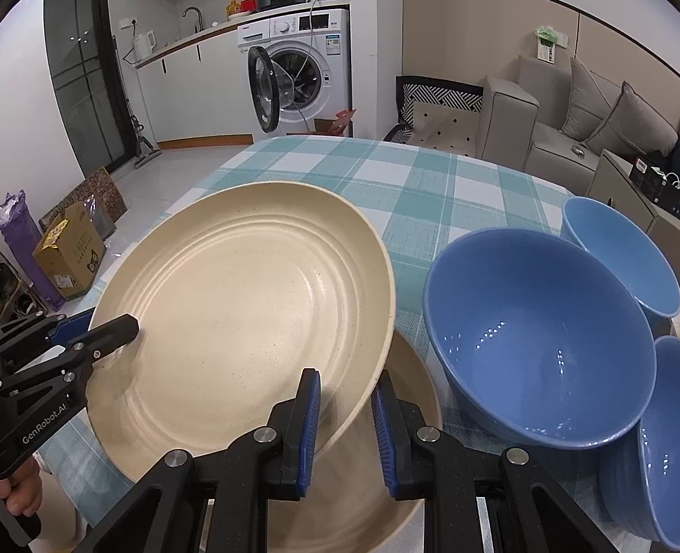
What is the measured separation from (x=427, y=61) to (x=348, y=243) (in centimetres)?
188.7

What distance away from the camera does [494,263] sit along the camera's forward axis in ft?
0.67

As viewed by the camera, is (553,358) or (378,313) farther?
(553,358)

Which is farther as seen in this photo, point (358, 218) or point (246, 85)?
point (246, 85)

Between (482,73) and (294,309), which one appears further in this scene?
(482,73)

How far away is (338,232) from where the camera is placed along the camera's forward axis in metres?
0.17

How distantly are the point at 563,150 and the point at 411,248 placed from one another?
1.14 m

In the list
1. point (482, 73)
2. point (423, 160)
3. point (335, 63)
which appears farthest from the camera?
point (482, 73)

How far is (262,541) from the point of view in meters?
0.04

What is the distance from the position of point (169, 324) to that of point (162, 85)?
7.965ft

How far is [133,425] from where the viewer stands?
11.8 cm

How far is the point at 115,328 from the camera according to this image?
0.14 meters

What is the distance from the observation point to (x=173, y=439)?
116mm

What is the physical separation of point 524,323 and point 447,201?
0.22m

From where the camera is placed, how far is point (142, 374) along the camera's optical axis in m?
0.14

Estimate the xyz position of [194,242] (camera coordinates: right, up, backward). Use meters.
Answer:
(-0.107, 0.027, -0.200)

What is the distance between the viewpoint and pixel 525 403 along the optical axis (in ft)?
0.56

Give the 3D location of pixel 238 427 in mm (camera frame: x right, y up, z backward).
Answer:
(-49, -70, -120)

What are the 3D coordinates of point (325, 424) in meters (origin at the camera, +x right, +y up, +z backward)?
(-0.006, -0.058, -0.106)

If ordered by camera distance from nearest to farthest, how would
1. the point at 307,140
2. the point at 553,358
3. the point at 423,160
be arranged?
1. the point at 553,358
2. the point at 423,160
3. the point at 307,140

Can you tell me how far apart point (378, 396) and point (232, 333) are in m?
0.10

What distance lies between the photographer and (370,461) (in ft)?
0.50

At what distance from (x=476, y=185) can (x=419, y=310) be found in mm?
281
